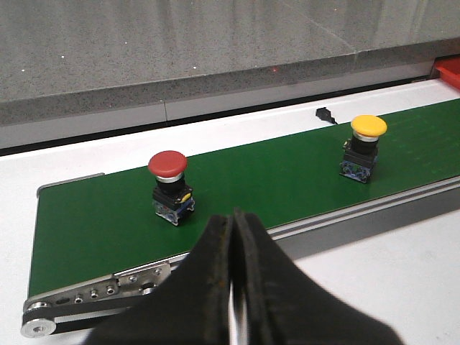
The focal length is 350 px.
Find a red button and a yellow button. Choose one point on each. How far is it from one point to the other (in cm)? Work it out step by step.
Red button: pixel (167, 164), depth ≈ 34.7 cm
Yellow button: pixel (366, 125), depth ≈ 39.7 cm
Difference in the image plane ≈ 22.0 cm
Depth difference = 39.7 − 34.7 = 5.0 cm
Distance = √(difference in the image plane² + depth difference²) = √(22.0² + 5.0²) = 22.6 cm
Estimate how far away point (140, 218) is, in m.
0.394
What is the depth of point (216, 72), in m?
0.611
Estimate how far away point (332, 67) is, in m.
0.675
